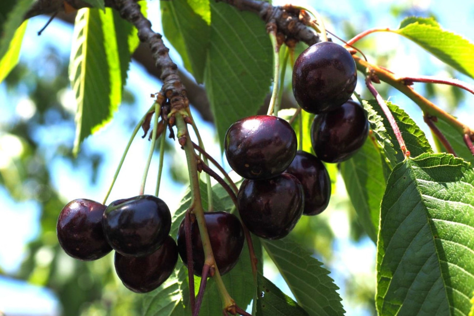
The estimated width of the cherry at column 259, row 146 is 0.02 meters.
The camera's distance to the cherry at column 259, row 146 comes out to 0.23 meters.
